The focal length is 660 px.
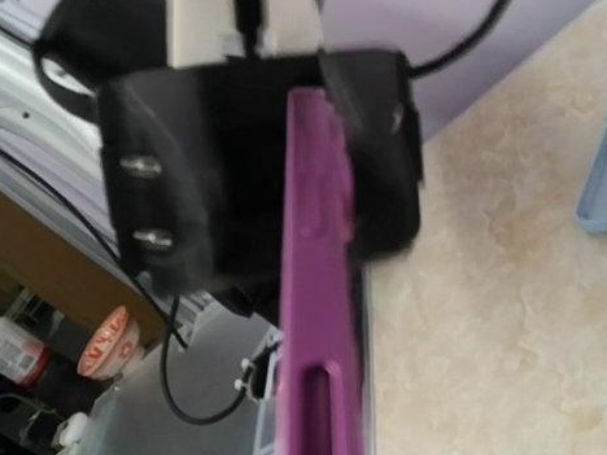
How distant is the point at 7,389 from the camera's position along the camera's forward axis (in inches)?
122.17

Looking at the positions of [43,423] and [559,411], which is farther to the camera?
[43,423]

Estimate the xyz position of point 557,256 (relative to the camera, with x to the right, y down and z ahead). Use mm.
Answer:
(159, 18, 400)

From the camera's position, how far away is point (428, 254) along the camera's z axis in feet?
1.70

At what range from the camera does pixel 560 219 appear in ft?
1.37

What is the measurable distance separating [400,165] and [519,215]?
1.124 ft

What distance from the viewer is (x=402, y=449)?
397 millimetres

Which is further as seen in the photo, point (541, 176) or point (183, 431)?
point (183, 431)

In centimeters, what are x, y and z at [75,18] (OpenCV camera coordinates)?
(-9.2, -8.3, 25.1)

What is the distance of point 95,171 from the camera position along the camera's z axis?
18.19 inches

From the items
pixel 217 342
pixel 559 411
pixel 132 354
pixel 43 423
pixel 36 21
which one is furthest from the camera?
pixel 43 423

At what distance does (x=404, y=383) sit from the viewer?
17.27 inches

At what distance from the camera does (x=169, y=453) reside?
2.102 ft

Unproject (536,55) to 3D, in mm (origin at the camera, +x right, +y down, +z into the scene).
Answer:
(218, -161, 588)

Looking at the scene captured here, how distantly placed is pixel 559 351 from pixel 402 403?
0.12 meters

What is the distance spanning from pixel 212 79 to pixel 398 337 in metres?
0.34

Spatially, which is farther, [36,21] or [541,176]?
[541,176]

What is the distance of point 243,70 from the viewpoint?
182 millimetres

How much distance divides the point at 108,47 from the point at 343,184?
190 mm

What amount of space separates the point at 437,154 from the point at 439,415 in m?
0.29

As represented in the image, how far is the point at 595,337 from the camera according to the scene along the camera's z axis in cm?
33.5

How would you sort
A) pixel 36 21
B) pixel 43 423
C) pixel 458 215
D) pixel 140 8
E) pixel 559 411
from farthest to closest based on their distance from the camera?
pixel 43 423, pixel 458 215, pixel 36 21, pixel 559 411, pixel 140 8

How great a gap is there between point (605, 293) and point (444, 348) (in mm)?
118
